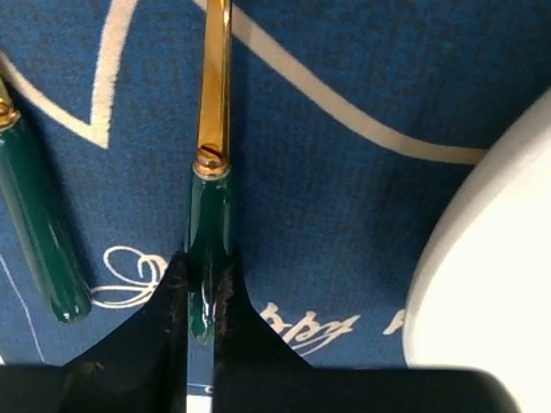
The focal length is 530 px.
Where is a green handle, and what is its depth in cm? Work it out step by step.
Location: (28, 187)
Edge pixels: (16, 230), (62, 213)
Size in pixels = √((62 - 16)² + (230 - 213)²) = 49 px
Real size ≈ 1.3 cm
Depth = focal length · real size / size in pixels = 530 · 1.3 / 49 = 14.1 cm
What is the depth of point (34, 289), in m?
0.177
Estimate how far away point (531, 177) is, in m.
0.083
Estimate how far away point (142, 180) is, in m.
0.131
